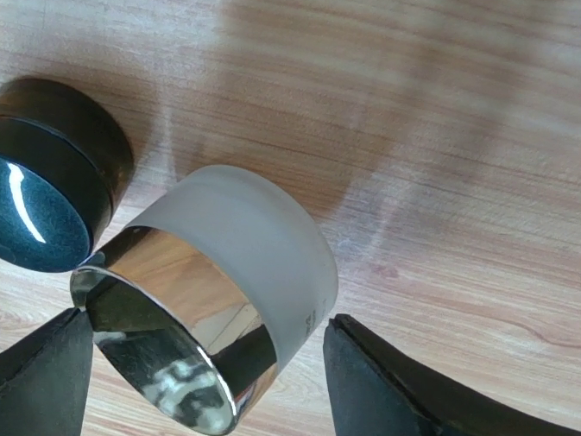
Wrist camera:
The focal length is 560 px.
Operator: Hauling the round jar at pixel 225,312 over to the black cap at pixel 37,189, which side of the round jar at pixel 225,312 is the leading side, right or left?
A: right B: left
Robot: B
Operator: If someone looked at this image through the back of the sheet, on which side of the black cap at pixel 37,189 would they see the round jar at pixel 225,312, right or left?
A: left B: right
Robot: A
